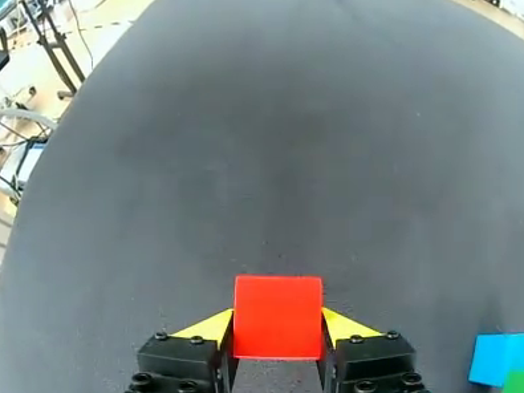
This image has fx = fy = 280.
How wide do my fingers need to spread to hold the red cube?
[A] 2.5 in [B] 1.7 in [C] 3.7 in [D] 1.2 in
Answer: D
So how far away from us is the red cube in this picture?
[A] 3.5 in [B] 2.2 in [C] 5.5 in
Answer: A
